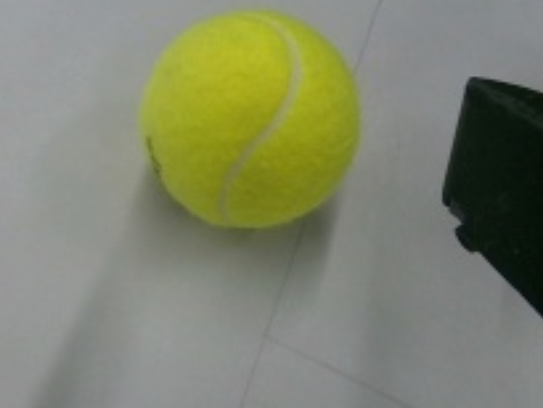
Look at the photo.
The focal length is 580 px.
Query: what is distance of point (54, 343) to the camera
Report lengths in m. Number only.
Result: 0.159
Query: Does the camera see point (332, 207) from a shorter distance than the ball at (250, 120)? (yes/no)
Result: No.
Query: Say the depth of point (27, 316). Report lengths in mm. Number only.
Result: 160
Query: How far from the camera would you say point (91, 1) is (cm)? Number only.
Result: 23.4
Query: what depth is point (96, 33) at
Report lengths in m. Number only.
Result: 0.225
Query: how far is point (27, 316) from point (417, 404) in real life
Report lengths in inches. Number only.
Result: 4.7
